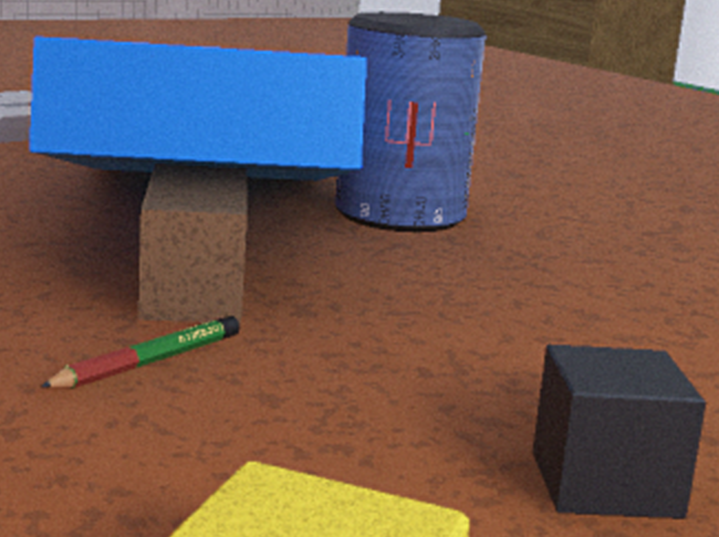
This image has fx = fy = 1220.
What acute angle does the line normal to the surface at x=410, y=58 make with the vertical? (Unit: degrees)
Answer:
90
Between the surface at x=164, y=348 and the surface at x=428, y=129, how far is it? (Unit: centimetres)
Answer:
23.2
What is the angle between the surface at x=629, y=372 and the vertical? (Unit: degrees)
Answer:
90
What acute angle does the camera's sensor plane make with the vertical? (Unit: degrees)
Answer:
18
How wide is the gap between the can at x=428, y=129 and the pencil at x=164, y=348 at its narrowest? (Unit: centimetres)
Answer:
17.8
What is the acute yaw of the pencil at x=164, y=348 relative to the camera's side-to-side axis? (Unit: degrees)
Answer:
51
